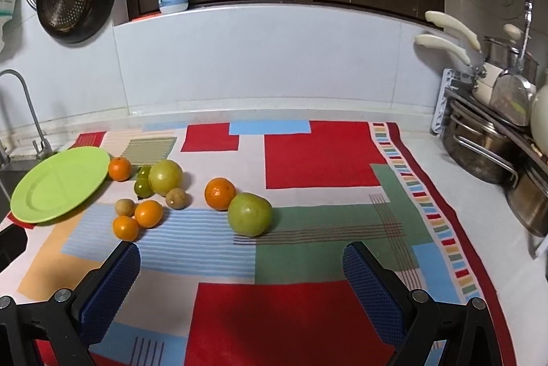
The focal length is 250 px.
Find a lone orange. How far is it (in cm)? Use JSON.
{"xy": [219, 193], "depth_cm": 29.6}
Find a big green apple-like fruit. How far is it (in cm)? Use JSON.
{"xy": [250, 214], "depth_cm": 25.5}
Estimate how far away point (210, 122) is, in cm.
50.0
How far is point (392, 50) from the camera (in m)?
0.397
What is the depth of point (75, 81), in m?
0.468
